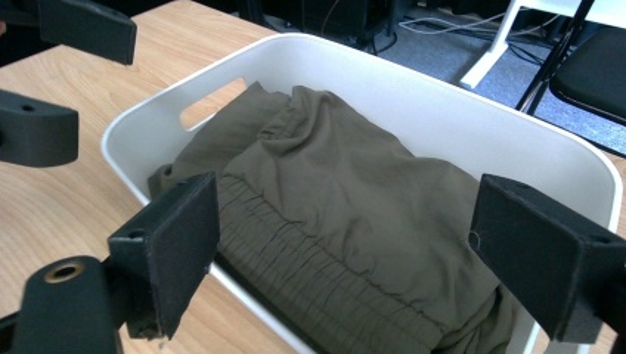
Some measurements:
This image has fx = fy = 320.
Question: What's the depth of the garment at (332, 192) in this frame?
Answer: 24.7 centimetres.

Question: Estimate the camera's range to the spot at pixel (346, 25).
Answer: 152.4 centimetres.

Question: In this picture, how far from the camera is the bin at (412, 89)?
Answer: 25.5 centimetres.

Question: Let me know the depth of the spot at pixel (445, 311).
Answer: 17.5 centimetres.

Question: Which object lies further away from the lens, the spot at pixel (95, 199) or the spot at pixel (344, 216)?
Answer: The spot at pixel (95, 199).

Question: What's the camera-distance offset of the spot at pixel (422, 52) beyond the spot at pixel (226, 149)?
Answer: 138.9 centimetres.

